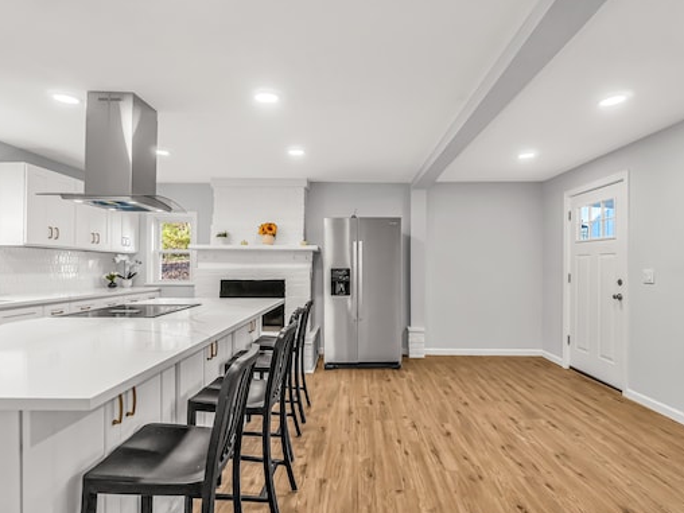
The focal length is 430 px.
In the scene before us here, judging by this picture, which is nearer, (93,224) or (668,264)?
(668,264)

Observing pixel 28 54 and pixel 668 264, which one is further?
pixel 668 264

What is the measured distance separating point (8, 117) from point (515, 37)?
12.5ft

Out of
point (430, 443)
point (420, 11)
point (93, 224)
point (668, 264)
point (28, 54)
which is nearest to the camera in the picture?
point (420, 11)

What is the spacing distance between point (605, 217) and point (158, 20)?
4404 mm

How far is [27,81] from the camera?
111 inches

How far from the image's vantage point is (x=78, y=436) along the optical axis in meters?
1.26

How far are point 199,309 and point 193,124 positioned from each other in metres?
1.62

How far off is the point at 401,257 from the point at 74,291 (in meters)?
4.00

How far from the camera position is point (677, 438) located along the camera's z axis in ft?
9.87

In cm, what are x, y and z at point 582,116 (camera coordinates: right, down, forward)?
(186, -108, 330)

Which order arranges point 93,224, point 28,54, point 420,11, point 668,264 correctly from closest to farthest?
point 420,11
point 28,54
point 668,264
point 93,224

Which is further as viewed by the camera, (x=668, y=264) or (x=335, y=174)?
(x=335, y=174)

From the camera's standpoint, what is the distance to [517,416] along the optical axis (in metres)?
3.46

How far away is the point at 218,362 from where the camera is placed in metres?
2.62

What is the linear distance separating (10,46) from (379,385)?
389cm

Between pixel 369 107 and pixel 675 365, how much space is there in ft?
10.4

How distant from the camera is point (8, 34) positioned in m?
2.26

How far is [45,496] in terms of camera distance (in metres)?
1.15

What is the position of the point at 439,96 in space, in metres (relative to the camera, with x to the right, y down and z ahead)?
(0.68, -1.11, 2.98)

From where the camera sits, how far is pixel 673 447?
285 cm

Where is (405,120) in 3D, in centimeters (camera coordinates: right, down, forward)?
(52, -110, 347)

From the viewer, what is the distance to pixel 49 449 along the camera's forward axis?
45.5 inches
